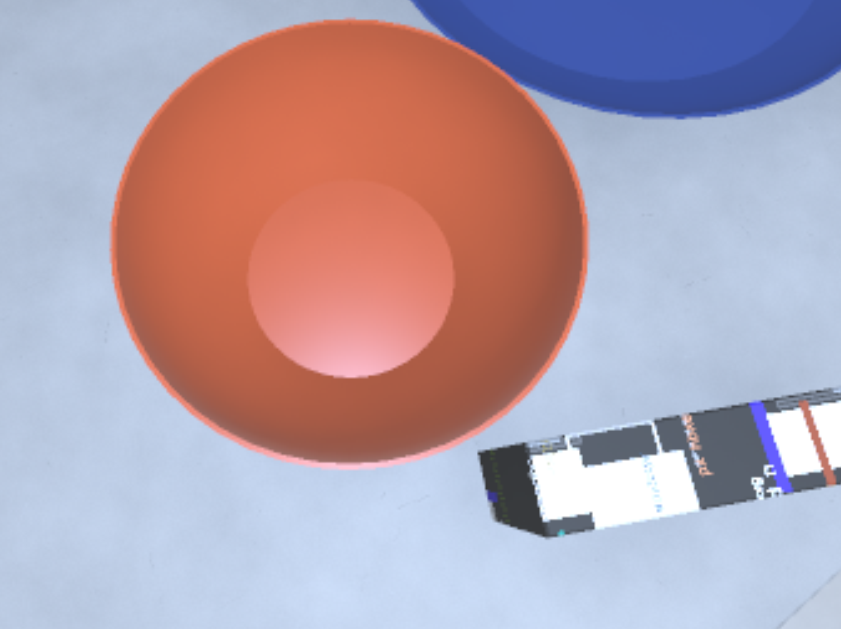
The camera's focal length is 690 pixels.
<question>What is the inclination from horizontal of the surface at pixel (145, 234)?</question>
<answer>~70°</answer>
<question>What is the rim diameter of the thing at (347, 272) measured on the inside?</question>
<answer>~163 mm</answer>
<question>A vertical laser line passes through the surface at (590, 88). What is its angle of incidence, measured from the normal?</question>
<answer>~31°</answer>
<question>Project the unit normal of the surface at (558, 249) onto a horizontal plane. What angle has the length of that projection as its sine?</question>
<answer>~72°</answer>
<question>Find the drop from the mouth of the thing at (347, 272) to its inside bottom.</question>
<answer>~67 mm</answer>
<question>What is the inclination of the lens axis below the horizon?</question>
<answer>~76°</answer>
